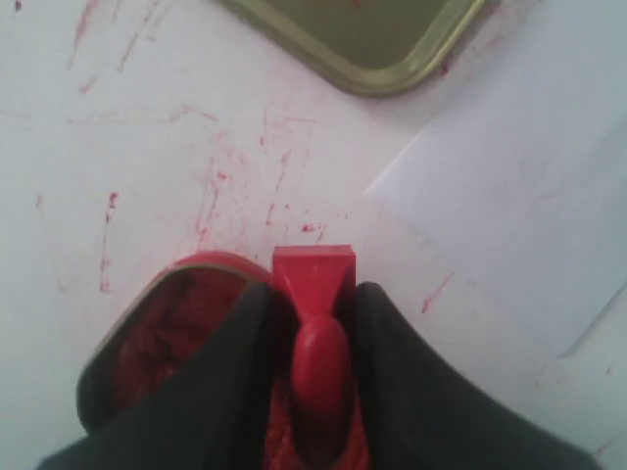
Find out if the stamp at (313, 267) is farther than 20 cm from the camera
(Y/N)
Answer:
N
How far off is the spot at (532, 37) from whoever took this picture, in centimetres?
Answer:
17.5 cm
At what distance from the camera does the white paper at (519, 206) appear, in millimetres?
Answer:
185 mm
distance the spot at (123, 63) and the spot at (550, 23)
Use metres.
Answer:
0.153 m
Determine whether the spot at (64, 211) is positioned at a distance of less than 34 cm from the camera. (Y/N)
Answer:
Y
